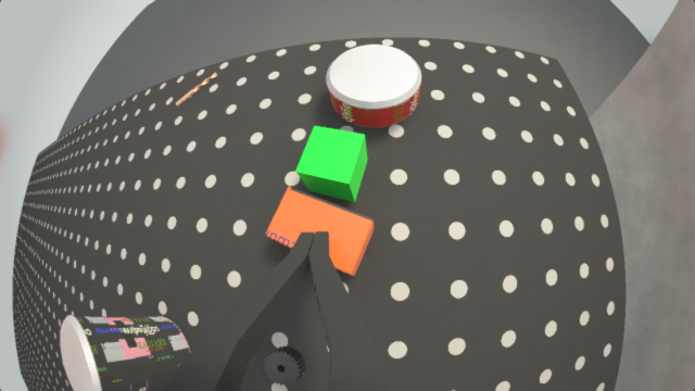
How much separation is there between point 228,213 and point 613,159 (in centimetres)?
62.4

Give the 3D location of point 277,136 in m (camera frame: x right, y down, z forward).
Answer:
(-0.067, -0.057, 0.226)

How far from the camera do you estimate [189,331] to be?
0.172 metres

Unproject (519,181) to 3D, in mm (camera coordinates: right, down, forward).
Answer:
(151, -12, 181)

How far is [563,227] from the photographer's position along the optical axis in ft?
0.528

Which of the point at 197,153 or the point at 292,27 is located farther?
the point at 292,27

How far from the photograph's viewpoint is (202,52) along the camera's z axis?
137.1cm

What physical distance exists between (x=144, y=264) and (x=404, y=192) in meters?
0.278

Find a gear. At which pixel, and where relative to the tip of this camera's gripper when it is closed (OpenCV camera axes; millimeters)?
(288,360), offset (-22, 90, -3)

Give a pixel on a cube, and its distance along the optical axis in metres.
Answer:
(333, 163), 0.165 metres

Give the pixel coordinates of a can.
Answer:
(374,86)

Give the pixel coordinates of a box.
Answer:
(323, 218)

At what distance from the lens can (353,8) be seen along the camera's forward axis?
1.291 metres

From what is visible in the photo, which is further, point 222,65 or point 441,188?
point 222,65

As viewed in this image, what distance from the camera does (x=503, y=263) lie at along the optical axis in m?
0.162

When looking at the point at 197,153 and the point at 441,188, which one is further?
the point at 197,153

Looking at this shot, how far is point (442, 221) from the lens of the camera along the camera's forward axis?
180mm

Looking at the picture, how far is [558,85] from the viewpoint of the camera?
0.211 meters

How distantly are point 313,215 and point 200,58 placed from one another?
1.843 meters

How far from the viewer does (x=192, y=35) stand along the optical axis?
1537 mm

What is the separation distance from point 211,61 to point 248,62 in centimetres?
146.3
